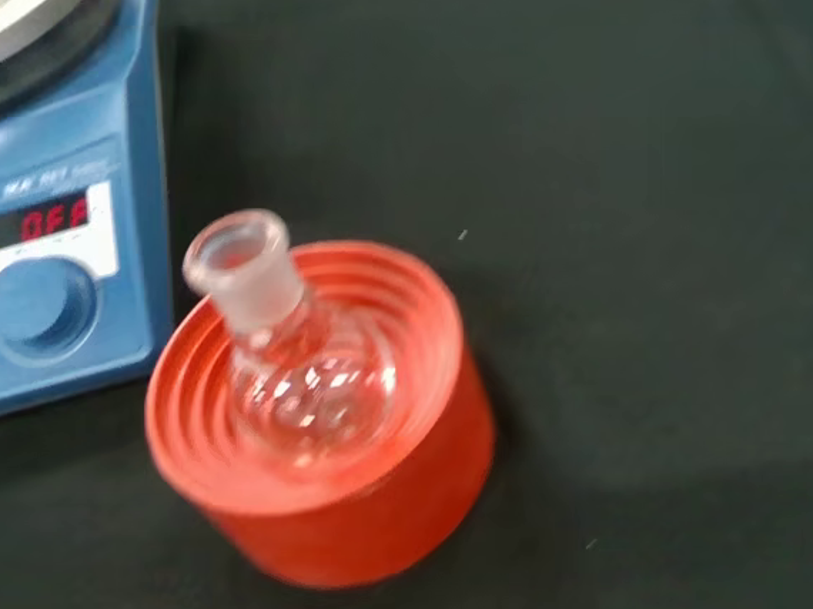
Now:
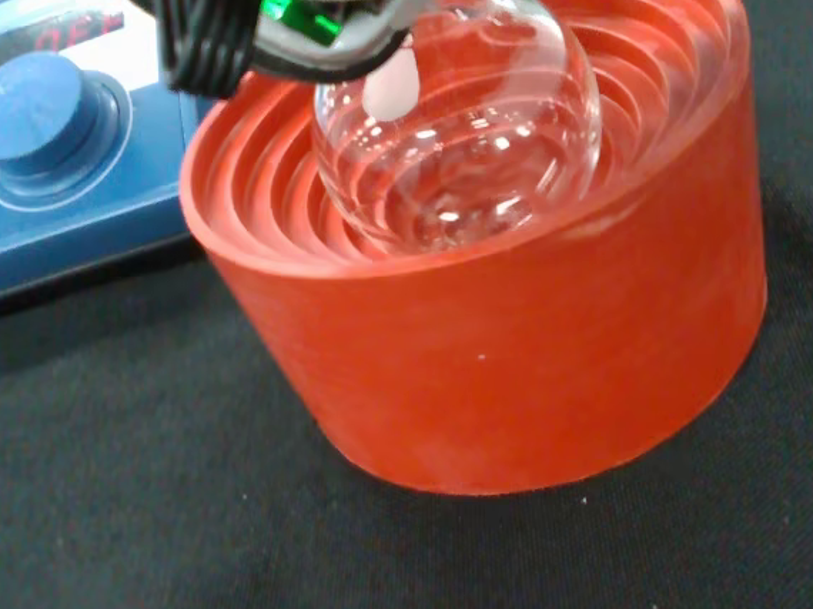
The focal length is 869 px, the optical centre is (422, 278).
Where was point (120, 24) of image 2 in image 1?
[85, 219]
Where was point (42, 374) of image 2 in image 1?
[45, 476]
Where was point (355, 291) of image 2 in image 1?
[248, 513]
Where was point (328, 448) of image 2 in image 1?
[237, 548]
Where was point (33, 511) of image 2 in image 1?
[54, 580]
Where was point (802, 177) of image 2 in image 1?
[527, 372]
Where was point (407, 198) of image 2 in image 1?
[282, 421]
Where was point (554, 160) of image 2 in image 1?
[365, 404]
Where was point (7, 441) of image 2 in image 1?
[28, 527]
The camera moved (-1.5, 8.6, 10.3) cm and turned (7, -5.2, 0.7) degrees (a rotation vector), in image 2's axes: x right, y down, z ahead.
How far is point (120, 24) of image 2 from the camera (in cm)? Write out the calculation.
Same point in image 1: (85, 219)
Lens distortion: small
With the camera's turn undone = (85, 219) rotated by (-7, 5.2, -0.7) degrees = (173, 329)
Disparity in y = 329 − 24 = 305 px
Pixels from centre = 329 − 278 = 51 px
Depth = (focal length × move down − pixels from centre × move ahead) / disparity = (869 × 8.6 − 51 × 10.3) / 305 = (7473.4 − 525.3) / 305 = 6948.1 / 305 = 22.8 cm
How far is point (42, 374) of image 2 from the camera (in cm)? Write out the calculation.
Same point in image 1: (45, 476)
Lens distortion: small
With the camera's turn undone = (45, 476) rotated by (-7, 5.2, -0.7) degrees = (127, 587)
Disparity in y = 587 − 374 = 213 px
Pixels from centre = 587 − 278 = 309 px
Depth = (focal length × move down − pixels from centre × move ahead) / disparity = (869 × 8.6 − 309 × 10.3) / 213 = (7473.4 − 3182.7) / 213 = 4290.7 / 213 = 20.1 cm
